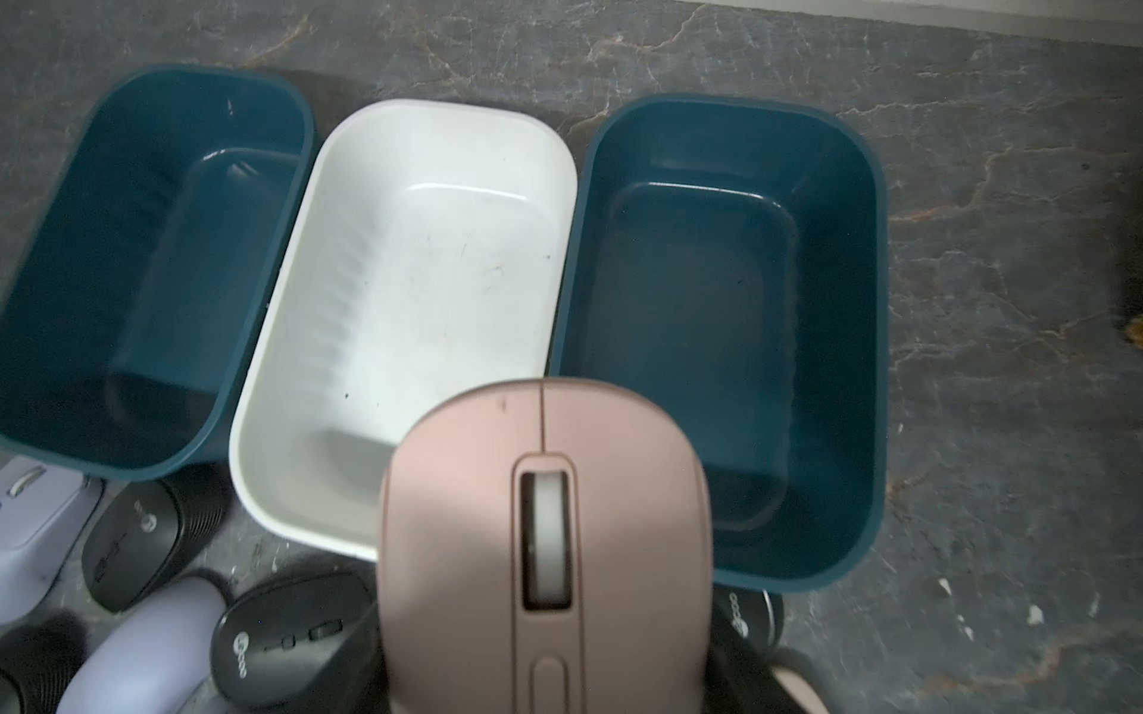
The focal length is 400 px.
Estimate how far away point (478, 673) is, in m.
0.06
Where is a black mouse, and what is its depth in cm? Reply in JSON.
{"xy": [164, 516], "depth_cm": 24.7}
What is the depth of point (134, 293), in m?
0.30
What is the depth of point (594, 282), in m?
0.28
